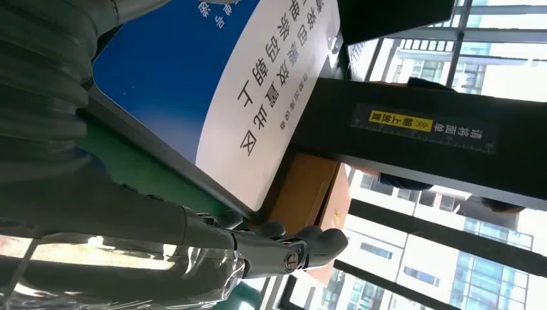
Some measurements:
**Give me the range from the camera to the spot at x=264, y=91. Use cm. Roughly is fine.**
40 cm.

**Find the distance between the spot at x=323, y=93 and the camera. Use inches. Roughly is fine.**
20 in.

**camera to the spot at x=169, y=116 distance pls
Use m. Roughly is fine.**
0.27 m.

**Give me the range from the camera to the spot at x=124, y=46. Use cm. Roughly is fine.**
22 cm.

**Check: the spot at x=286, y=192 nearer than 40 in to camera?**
Yep.

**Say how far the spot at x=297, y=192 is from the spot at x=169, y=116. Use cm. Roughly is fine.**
30 cm.

